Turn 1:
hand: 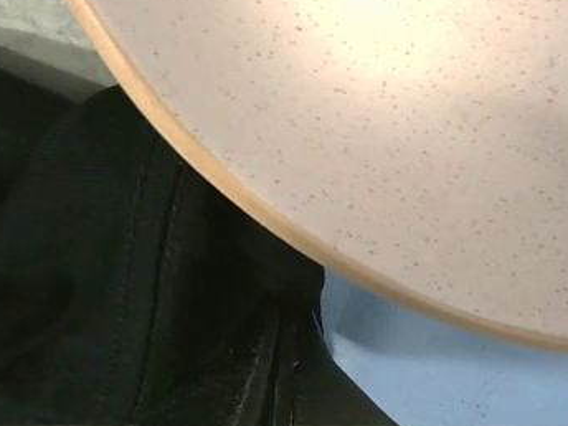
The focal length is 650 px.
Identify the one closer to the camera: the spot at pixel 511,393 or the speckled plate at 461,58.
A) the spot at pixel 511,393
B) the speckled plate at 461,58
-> B
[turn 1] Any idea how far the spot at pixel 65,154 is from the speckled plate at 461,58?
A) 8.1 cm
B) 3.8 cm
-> A
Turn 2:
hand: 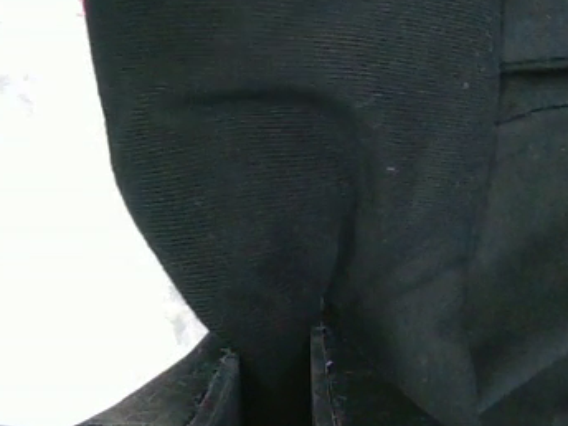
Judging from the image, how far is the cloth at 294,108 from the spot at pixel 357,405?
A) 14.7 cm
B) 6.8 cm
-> B
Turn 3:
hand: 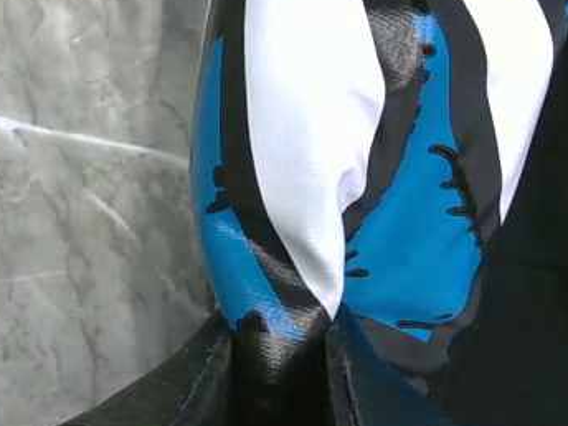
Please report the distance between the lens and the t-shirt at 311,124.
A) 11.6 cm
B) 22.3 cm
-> A
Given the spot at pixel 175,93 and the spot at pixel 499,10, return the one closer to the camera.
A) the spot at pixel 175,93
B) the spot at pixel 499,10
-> B
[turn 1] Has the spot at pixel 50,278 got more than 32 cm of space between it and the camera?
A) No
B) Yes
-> A
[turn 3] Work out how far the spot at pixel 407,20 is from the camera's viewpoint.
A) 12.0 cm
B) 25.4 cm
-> A
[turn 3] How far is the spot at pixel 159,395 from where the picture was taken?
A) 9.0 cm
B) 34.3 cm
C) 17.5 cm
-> A
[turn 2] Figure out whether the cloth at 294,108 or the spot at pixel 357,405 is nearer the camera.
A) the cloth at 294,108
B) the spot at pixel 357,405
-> B
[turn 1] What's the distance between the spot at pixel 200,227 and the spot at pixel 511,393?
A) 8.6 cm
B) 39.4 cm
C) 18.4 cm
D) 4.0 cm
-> A
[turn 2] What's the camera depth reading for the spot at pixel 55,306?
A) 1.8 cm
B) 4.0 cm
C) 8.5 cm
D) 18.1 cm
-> D
